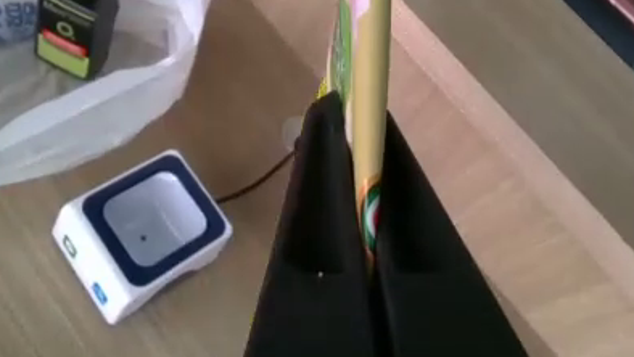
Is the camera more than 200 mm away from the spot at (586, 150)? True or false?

True.

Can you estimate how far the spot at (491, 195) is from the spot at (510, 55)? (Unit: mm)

241 mm.

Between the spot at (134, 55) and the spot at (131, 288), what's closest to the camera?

The spot at (131, 288).

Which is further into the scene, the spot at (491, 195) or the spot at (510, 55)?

The spot at (491, 195).

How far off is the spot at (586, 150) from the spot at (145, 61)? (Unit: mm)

427 mm.

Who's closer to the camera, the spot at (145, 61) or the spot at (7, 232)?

The spot at (7, 232).

